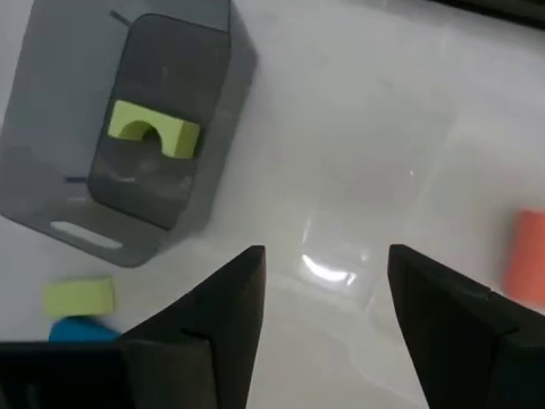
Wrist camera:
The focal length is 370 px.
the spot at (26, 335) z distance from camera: 38 cm
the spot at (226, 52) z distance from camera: 31 cm
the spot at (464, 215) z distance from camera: 26 cm
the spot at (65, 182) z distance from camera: 32 cm
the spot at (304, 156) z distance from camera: 29 cm
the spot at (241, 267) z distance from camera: 9 cm
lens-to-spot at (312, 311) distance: 29 cm
